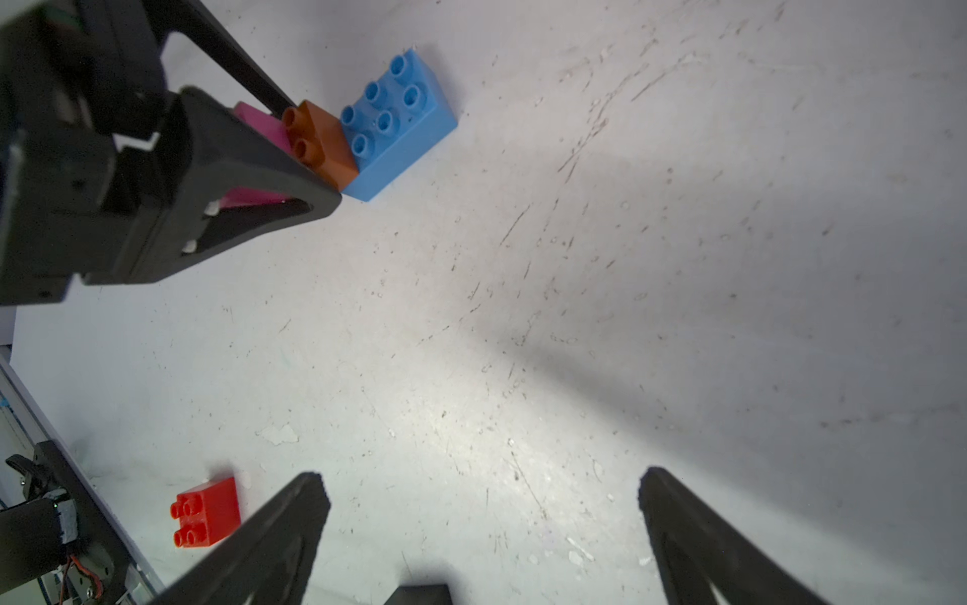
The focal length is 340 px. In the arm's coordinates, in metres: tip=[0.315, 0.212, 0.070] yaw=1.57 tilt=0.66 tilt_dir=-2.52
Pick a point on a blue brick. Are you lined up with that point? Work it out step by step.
Blue brick: pixel (401, 118)
Going straight down, the gripper lands at: (532, 430)
Offset right in the picture ≈ -0.054 m
Offset up in the picture ≈ 0.128 m
Picture right, in the arm's axes = (cos(yaw), sin(yaw)) = (cos(1.57), sin(1.57)) = (0.001, 1.000)
Picture up, in the arm's axes = (-sin(yaw), cos(yaw)) = (-1.000, 0.001)
Move = offset right × picture right + offset up × picture up = -0.054 × (0.001, 1.000) + 0.128 × (-1.000, 0.001) = (-0.128, -0.054) m
Target = tip + move = (0.315, 0.212) + (-0.128, -0.054) = (0.187, 0.158) m
Distance to move = √((-0.128)² + (-0.054)²) = 0.139 m
Lined up (within 0.02 m)? 0.139 ≥ 0.02, so no
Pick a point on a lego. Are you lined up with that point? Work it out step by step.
Lego: pixel (206, 507)
Going straight down, the gripper lands at: (532, 430)
Offset right in the picture ≈ -0.207 m
Offset up in the picture ≈ -0.069 m
Picture right, in the arm's axes = (cos(yaw), sin(yaw)) = (cos(1.57), sin(1.57)) = (0.001, 1.000)
Picture up, in the arm's axes = (-sin(yaw), cos(yaw)) = (-1.000, 0.001)
Move = offset right × picture right + offset up × picture up = -0.207 × (0.001, 1.000) + (-0.069) × (-1.000, 0.001) = (0.069, -0.207) m
Target = tip + move = (0.315, 0.212) + (0.069, -0.207) = (0.384, 0.005) m
Distance to move = √(0.069² + (-0.207)²) = 0.218 m
Lined up (within 0.02 m)? 0.218 ≥ 0.02, so no
